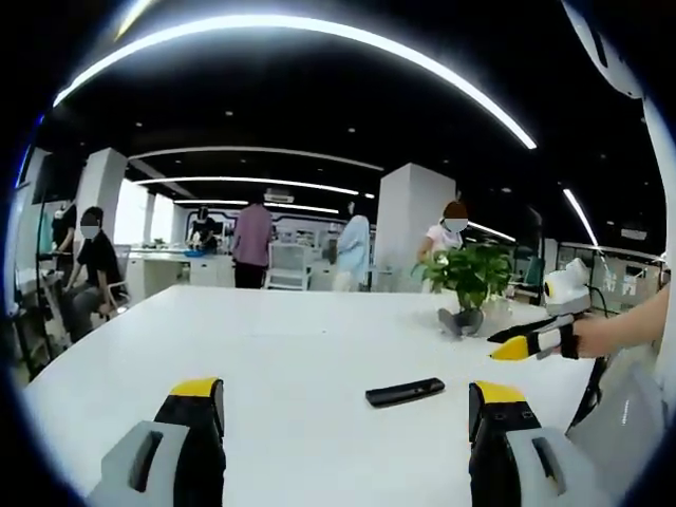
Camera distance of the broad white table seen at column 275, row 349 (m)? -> The z-distance from the camera to the broad white table seen at column 275, row 349 is 0.466m.
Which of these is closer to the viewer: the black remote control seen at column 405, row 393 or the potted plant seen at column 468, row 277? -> In the depth comparison of the black remote control seen at column 405, row 393 and the potted plant seen at column 468, row 277, the closer one is the black remote control.
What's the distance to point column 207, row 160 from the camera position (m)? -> Point column 207, row 160 has a depth from the camera of 2.594m.
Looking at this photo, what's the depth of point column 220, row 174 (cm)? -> Point column 220, row 174 has a depth from the camera of 316.9cm.
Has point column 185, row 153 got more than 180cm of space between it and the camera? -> yes
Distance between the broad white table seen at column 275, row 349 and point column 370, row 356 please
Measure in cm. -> Point column 370, row 356 lies at a distance from the broad white table seen at column 275, row 349 of about 21.8cm.
